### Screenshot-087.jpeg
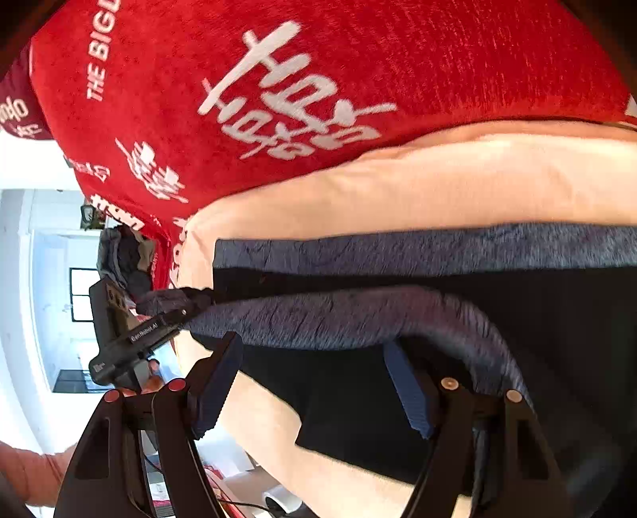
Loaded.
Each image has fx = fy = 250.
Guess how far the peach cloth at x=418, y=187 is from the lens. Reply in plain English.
167 mm, roughly.

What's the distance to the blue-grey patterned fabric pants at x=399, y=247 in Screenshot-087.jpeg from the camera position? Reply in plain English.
Estimated at 174 mm.

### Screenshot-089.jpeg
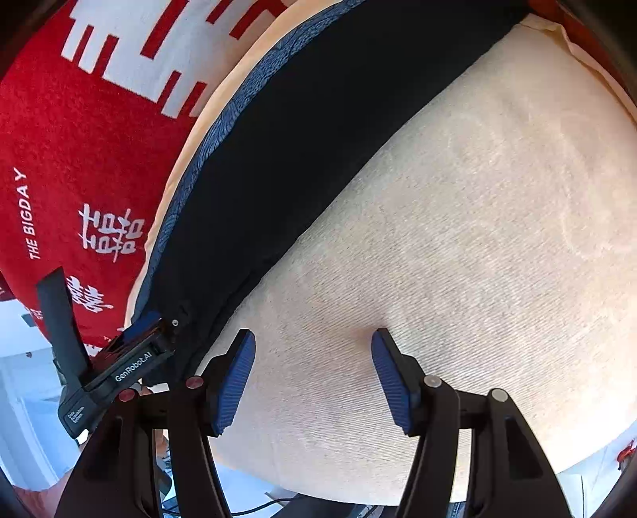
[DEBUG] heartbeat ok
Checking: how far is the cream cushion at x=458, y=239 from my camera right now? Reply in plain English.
Roughly 100 mm.

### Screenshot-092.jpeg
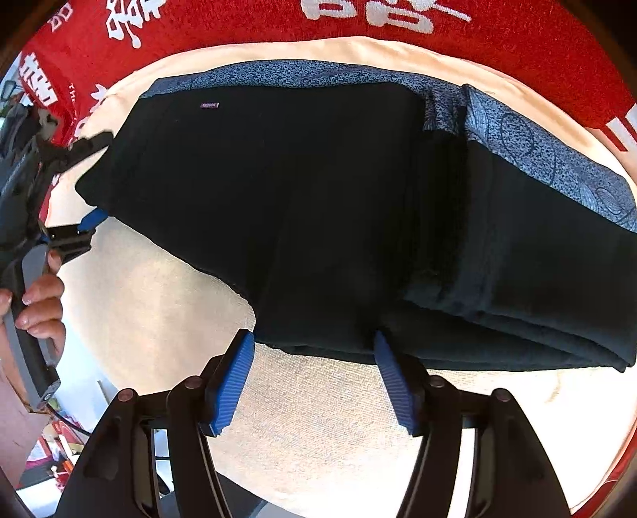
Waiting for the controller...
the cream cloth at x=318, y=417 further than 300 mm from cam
nope

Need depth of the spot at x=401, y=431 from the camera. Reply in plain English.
The depth is 126 mm.

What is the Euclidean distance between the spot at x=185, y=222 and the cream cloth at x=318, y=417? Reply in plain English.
It's about 158 mm.

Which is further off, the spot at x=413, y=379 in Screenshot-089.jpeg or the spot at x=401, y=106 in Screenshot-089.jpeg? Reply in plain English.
The spot at x=401, y=106 in Screenshot-089.jpeg is deeper.

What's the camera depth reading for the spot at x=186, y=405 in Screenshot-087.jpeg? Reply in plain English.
The camera is 67 mm from the spot at x=186, y=405 in Screenshot-087.jpeg.

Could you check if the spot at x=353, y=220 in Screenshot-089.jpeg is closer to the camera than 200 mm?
yep

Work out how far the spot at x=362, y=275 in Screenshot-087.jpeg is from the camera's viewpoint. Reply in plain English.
About 196 mm from the camera.

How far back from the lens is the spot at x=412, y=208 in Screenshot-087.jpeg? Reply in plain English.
The depth is 171 mm.

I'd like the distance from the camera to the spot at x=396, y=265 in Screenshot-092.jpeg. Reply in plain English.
Around 118 mm.

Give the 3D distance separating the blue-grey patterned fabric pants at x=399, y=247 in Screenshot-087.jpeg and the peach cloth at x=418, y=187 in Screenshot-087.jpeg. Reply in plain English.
49 mm or so.

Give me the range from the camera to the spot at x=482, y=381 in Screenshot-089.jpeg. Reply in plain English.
The depth is 94 mm.

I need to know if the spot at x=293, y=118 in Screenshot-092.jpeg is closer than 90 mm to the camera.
nope

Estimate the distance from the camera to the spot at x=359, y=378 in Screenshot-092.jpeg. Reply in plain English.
The spot at x=359, y=378 in Screenshot-092.jpeg sits about 134 mm away.

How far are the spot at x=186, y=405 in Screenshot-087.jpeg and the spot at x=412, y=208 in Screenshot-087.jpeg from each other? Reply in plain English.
I'd say 183 mm.

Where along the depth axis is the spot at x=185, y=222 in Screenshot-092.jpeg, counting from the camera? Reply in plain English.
About 154 mm.

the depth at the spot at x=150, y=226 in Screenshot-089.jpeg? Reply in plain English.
Depth: 354 mm.

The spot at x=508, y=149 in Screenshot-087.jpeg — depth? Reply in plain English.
That's 109 mm.

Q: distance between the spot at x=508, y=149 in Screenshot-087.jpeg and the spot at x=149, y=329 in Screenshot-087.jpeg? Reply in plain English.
About 351 mm apart.

